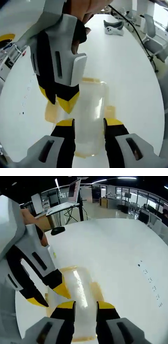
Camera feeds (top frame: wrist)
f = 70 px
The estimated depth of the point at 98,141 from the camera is 6 in.
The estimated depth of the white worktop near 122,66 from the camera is 10 in.
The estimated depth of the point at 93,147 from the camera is 6 in.
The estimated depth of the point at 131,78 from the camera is 9 in.
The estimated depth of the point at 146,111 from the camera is 6 in.
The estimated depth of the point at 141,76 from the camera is 9 in.
